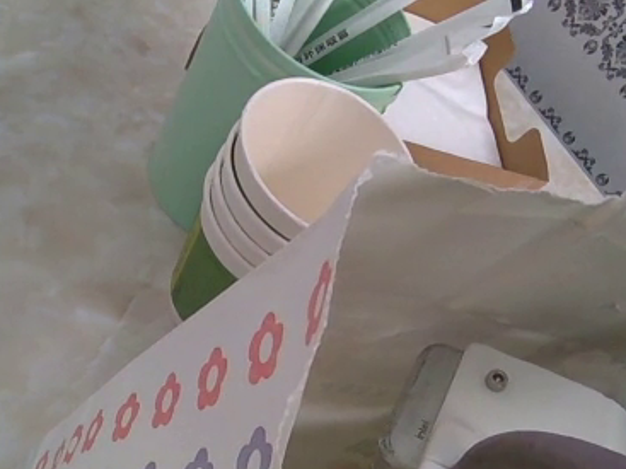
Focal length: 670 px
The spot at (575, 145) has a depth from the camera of 78.0 cm.
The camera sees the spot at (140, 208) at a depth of 42.9 cm.
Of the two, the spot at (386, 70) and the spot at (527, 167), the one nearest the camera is the spot at (386, 70).
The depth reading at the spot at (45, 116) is 43.1 cm.
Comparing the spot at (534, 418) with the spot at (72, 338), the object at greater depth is the spot at (72, 338).
